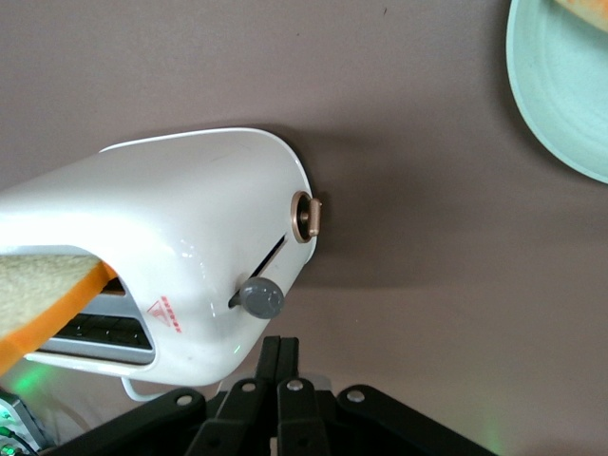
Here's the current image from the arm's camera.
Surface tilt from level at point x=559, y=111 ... 29°
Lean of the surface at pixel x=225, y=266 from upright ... 9°
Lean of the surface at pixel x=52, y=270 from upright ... 6°
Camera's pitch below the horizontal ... 56°
